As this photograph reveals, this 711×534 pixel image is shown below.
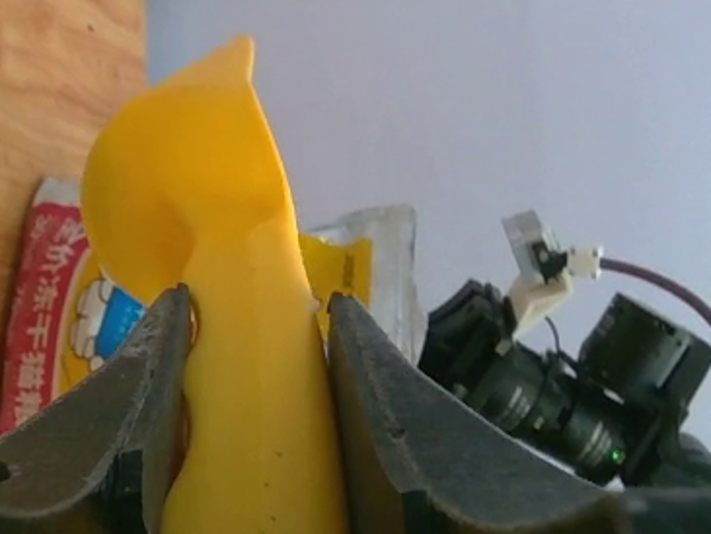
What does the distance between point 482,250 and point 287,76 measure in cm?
29.5

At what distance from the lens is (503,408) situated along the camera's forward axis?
21.94 inches

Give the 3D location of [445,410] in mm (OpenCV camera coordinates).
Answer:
(10, 16, 97)

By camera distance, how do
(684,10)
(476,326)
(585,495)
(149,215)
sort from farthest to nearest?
1. (684,10)
2. (476,326)
3. (149,215)
4. (585,495)

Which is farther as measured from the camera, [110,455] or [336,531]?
[336,531]

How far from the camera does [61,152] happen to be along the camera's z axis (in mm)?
677

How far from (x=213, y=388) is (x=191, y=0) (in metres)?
0.93

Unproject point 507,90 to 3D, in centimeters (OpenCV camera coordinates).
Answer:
(16.5, -19.4, 93.3)

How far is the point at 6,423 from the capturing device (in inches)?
21.34

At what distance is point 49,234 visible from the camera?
1.899ft

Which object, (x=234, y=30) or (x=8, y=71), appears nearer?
(x=8, y=71)

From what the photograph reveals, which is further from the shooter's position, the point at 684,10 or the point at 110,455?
the point at 684,10

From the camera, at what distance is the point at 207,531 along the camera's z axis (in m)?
0.10

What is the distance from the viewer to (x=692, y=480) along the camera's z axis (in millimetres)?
562

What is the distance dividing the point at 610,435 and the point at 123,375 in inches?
20.37

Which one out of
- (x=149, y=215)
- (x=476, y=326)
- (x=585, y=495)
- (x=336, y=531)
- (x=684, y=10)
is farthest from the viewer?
(x=684, y=10)

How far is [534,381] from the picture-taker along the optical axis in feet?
1.85

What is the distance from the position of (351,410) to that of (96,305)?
0.46 m

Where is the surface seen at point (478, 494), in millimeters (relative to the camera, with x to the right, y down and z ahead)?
(10, 19, 72)

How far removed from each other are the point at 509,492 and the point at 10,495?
0.132 ft

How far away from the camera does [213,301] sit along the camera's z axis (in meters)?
0.14

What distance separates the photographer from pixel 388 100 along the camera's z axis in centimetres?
94.7

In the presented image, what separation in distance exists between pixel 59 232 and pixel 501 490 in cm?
55.2
